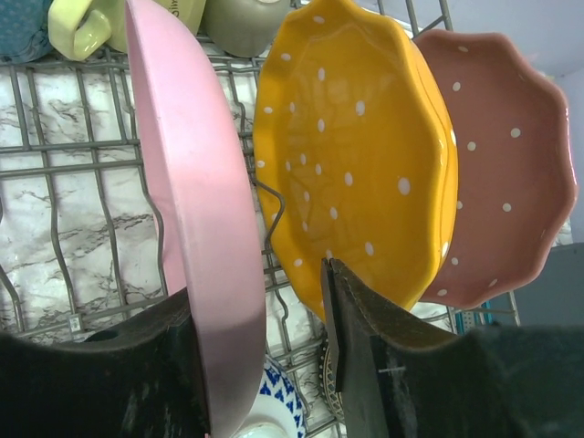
| the pink plate at pixel (517, 189) horizontal side vs hand | right |
| hand lateral shift for the blue mug at pixel (23, 17) | 5.8 inches to the left |
| the pale yellow mug at pixel (94, 26) horizontal side vs hand | left |
| fingertips to the pale yellow mug at pixel (94, 26) along approach axis | 6.6 inches |
| the blue mug at pixel (23, 17) forward separation from fingertips along the gripper's pointing direction | 5.4 inches |
| forward reach from the jaw tips to the pink plate at pixel (517, 189) | 2.9 inches |
